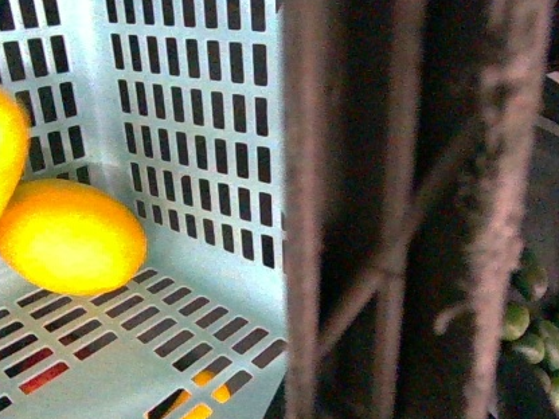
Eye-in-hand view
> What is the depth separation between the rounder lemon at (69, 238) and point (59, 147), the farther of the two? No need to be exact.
It's 43 mm farther away.
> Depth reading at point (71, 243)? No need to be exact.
The depth is 270 mm.
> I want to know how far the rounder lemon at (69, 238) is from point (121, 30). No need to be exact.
My estimate is 118 mm.
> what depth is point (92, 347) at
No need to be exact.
Roughly 276 mm from the viewpoint.
